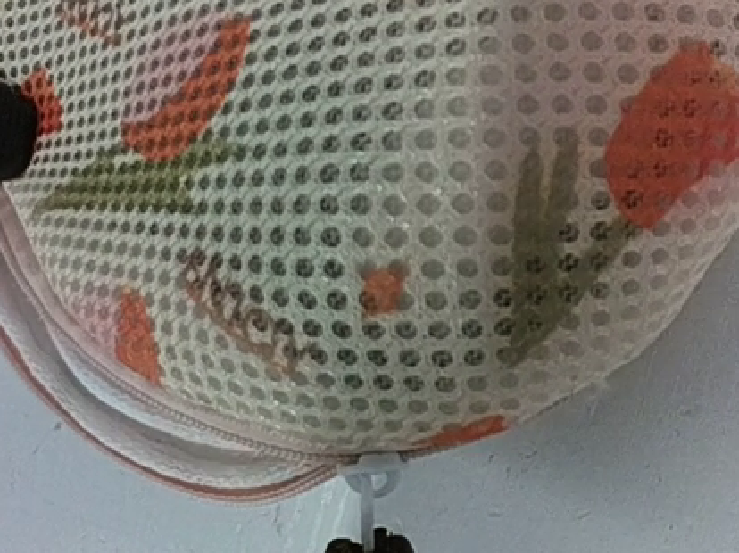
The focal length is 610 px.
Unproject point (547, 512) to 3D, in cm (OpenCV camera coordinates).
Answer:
(3.2, 4.3, 10.4)

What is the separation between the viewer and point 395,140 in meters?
0.062

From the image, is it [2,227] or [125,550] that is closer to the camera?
[2,227]

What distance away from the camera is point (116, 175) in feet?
0.261

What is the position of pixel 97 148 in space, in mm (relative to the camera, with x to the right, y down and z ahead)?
(-39, -18, 81)

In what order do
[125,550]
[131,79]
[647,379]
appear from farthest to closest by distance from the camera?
1. [125,550]
2. [647,379]
3. [131,79]

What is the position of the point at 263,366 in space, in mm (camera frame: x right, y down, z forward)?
(-12, 11, 71)

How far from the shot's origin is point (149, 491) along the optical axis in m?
0.144

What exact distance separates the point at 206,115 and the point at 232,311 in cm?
2.4

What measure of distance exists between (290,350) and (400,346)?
13 mm

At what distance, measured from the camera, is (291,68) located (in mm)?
67

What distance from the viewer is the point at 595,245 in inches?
2.39

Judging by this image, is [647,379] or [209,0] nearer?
[209,0]

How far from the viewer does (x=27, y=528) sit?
0.167 metres

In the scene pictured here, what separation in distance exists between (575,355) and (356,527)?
7.4cm

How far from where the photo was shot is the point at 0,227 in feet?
0.308

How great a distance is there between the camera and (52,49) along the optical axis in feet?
0.287

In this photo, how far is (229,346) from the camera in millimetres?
72

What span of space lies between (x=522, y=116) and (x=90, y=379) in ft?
0.243

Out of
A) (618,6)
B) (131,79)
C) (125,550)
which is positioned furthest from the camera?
(125,550)

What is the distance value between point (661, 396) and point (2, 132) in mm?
124

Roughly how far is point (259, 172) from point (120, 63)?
0.102 ft

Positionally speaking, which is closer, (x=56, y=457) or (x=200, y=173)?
(x=200, y=173)
